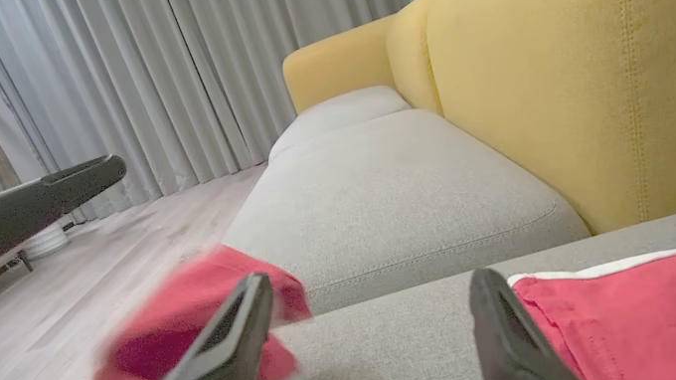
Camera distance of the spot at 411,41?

Around 175.4 cm

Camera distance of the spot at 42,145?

Around 381.2 cm

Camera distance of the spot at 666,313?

Around 23.1 cm

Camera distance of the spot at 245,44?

Around 366.9 cm

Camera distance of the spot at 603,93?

Around 53.8 cm

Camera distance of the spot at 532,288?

Around 28.4 cm

